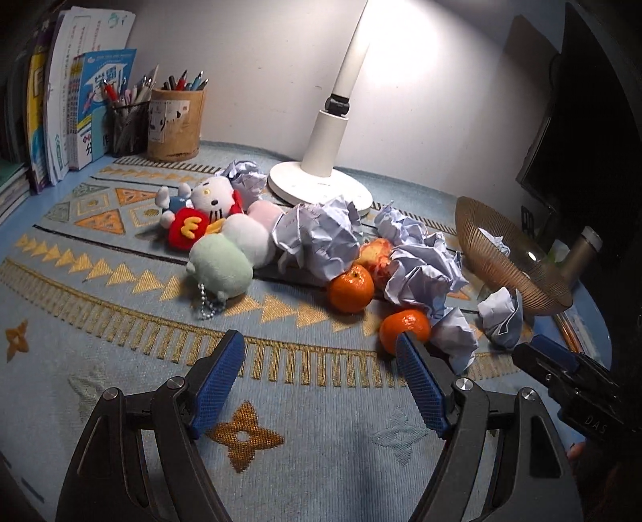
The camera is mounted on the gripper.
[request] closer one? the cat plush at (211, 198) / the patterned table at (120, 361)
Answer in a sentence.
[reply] It looks like the patterned table is nearer.
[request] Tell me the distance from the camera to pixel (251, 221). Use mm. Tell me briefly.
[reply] Approximately 194 mm.
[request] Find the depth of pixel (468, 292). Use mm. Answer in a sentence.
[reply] It's about 277 mm away.
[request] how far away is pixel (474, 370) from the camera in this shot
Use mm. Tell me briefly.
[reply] Looks like 184 mm.
